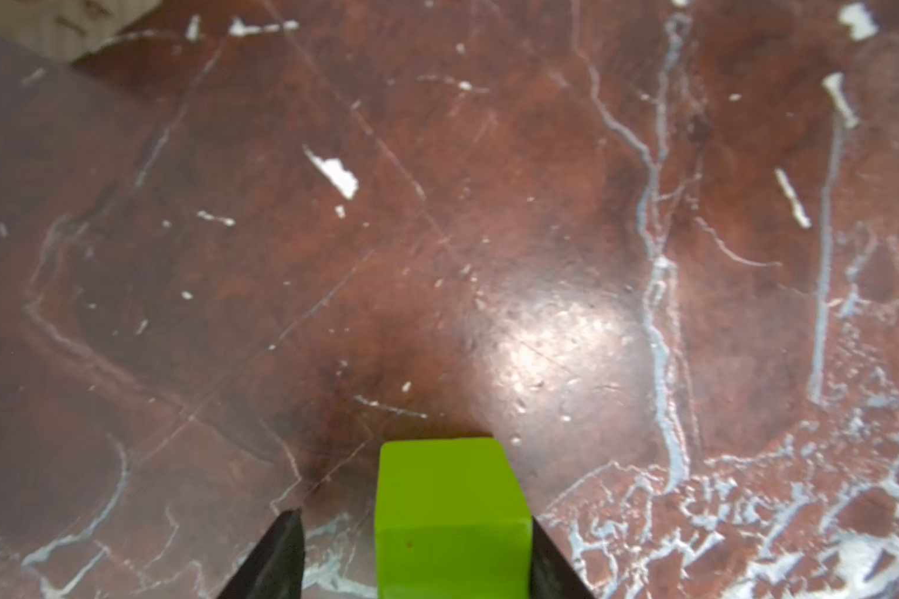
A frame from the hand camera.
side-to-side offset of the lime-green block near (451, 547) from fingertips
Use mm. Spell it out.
eight millimetres to the right

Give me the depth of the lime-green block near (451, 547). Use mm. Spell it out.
seventy-three millimetres

